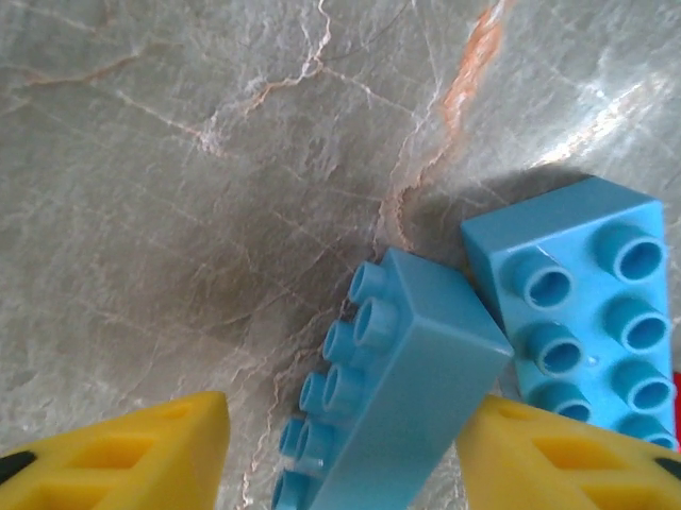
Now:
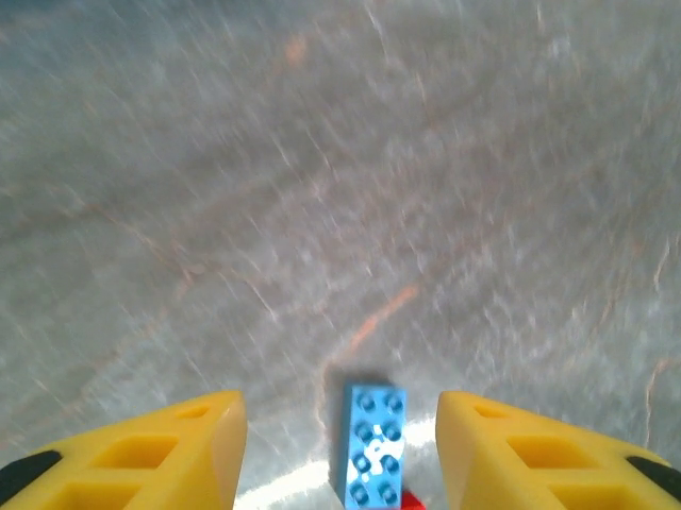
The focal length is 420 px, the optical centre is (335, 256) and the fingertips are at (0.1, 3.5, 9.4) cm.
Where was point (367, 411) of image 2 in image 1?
[544, 302]
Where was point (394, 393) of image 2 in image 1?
[621, 215]
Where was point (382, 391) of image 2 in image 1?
[578, 226]
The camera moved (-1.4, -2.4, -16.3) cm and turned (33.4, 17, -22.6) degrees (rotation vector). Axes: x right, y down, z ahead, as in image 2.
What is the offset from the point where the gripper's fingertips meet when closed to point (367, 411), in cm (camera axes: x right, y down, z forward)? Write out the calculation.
Match in image 1: (544, 302)
Lens distortion: small
With the camera's turn undone = (544, 302) rotated by (-33.4, -17, 22.6) degrees = (351, 657)
Disparity in y = 657 - 411 = 246 px
Pixels from centre = 657 - 256 = 401 px
Depth = (focal length * move down - pixels from centre * move ahead) / disparity = (420 * (-2.4) - 401 * (-16.3)) / 246 = (-1008 - (-6536.3)) / 246 = 5528.3 / 246 = 22.5 cm
Right of the camera = (x - centre x) * depth / focal length = (367 - 335) * 22.5 / 420 = 1.7 cm
Down from the camera = (y - centre y) * depth / focal length = (411 - 256) * 22.5 / 420 = 8.3 cm
Offset = (right, down, depth) - fingertips = (1.7, 8.3, 22.5) - (0.1, 3.5, 9.4) = (1.6, 4.8, 13.1) cm
Would closing now pinch that exact spot? no
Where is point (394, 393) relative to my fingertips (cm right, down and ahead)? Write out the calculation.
Match in image 1: (621, 215)
Lens distortion: small
With the camera's turn undone = (621, 215) rotated by (-33.4, -17, 22.6) degrees = (444, 560)
Disparity in y = 560 - 393 = 167 px
Pixels from centre = 560 - 256 = 304 px
Depth = (focal length * move down - pixels from centre * move ahead) / disparity = (420 * (-2.4) - 304 * (-16.3)) / 167 = (-1008 - (-4955.2)) / 167 = 3947.2 / 167 = 23.6 cm
Right of the camera = (x - centre x) * depth / focal length = (394 - 335) * 23.6 / 420 = 3.3 cm
Down from the camera = (y - centre y) * depth / focal length = (393 - 256) * 23.6 / 420 = 7.7 cm
Offset = (right, down, depth) - fingertips = (3.3, 7.7, 23.6) - (0.1, 3.5, 9.4) = (3.2, 4.2, 14.2) cm
Would closing now pinch that exact spot? no
